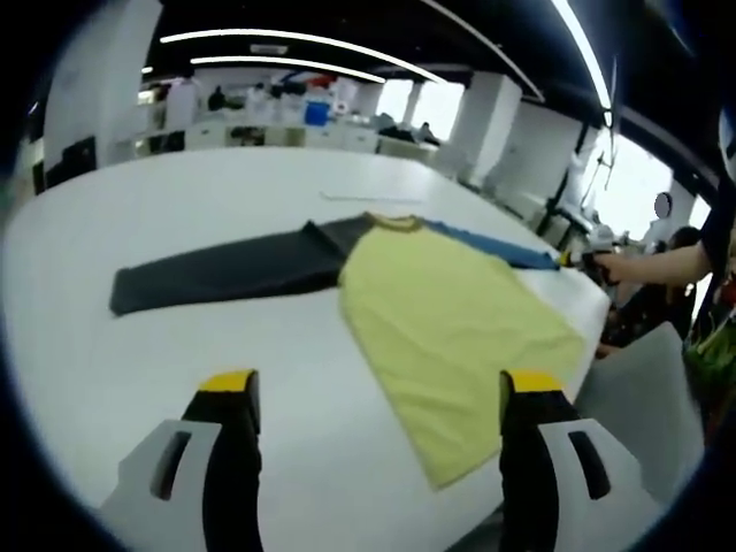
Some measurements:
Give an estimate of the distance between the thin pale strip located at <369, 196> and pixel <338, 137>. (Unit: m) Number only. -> 1.953
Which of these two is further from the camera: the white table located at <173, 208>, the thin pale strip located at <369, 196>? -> thin pale strip
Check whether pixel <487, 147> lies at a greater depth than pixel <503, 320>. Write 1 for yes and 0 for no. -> 1
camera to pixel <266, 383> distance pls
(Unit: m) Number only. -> 0.172
